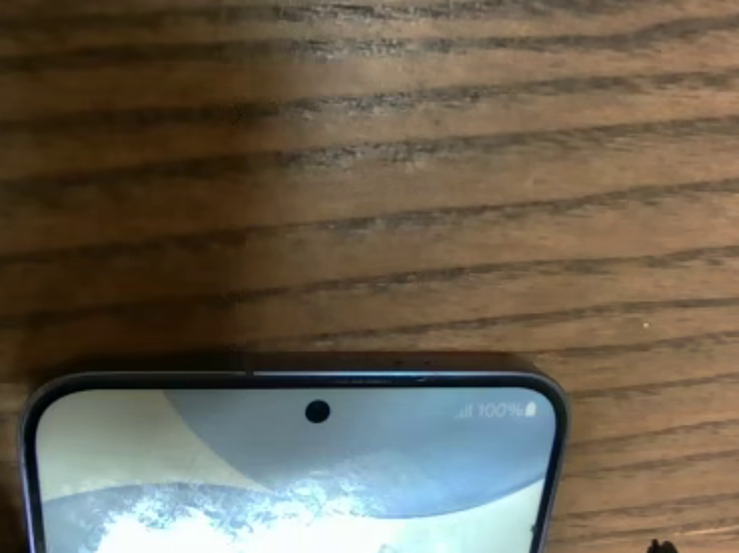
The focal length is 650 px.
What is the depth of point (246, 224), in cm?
8.2
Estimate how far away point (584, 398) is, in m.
0.103
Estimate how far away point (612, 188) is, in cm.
9.1
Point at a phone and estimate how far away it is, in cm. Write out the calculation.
Location: (286, 516)
Edge pixels: (30, 540), (542, 540)
Apparent size = 542 - 30 = 512 px
Real size ≈ 7.4 cm
Depth = focal length · real size / apparent size = 650 · 7.4 / 512 = 9.4 cm
